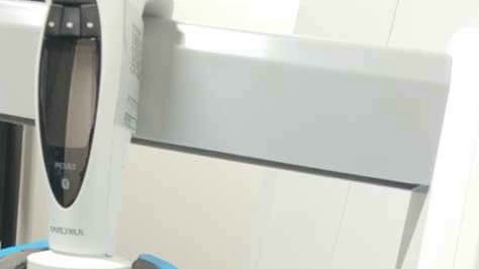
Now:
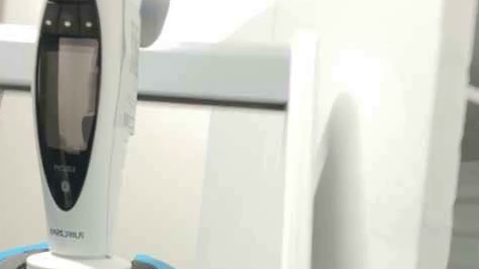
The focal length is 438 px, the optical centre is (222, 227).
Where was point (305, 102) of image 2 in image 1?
[467, 197]
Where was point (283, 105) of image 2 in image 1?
[413, 187]
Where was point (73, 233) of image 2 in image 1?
moved
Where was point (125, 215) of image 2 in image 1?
[176, 172]
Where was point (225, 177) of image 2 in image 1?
[290, 199]
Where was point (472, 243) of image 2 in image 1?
out of view
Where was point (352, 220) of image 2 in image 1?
out of view
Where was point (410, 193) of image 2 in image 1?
out of view
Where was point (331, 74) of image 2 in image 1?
out of view
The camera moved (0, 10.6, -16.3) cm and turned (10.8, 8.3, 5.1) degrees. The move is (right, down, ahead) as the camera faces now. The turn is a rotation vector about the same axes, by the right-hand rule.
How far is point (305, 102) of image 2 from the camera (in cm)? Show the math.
In image 1: (467, 197)
Lens distortion: small
Corrected for the turn = (467, 197) rotated by (-10.8, -8.3, -5.1) degrees = (390, 262)
Disparity in y = 262 − 102 = 160 px
Pixels from centre = 262 − 227 = 35 px
Depth = (focal length × move down − pixels from centre × move ahead) ÷ disparity = (438 × 10.6 − 35 × (-16.3)) ÷ 160 = (4642.8 − (-570.5)) ÷ 160 = 5213.3 ÷ 160 = 32.6 cm
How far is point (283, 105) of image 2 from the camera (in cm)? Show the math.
In image 1: (413, 187)
Lens distortion: small
Corrected for the turn = (413, 187) rotated by (-10.8, -8.3, -5.1) degrees = (341, 257)
Disparity in y = 257 − 105 = 152 px
Pixels from centre = 257 − 227 = 30 px
Depth = (focal length × move down − pixels from centre × move ahead) ÷ disparity = (438 × 10.6 − 30 × (-16.3)) ÷ 152 = (4642.8 − (-489)) ÷ 152 = 5131.8 ÷ 152 = 33.8 cm
